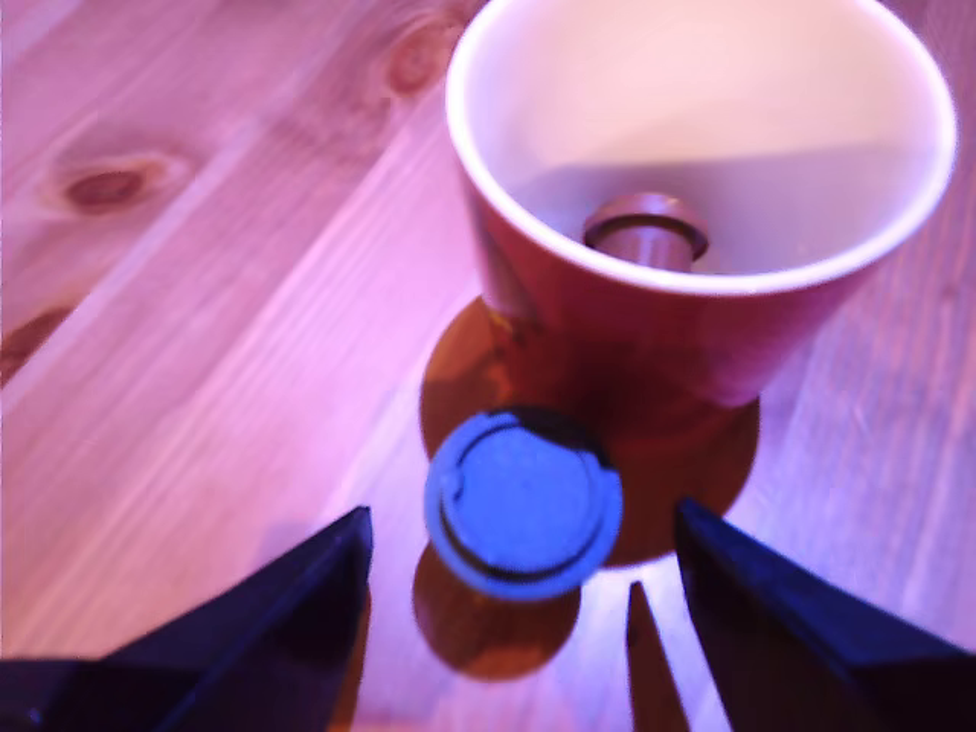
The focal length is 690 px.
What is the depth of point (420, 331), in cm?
18.5
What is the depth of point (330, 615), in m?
0.105
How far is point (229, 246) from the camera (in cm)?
19.9
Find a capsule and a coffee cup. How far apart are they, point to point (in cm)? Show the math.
Capsule: at (522, 500), depth ~ 12.4 cm
Coffee cup: at (694, 183), depth ~ 17.2 cm
Gap across the image ~ 8.3 cm
Depth gap = 17.2 - 12.4 = 4.8 cm
Total distance = sqrt(gap across the image**2 + depth gap**2) = sqrt(8.3**2 + 4.8**2) = 9.6 cm
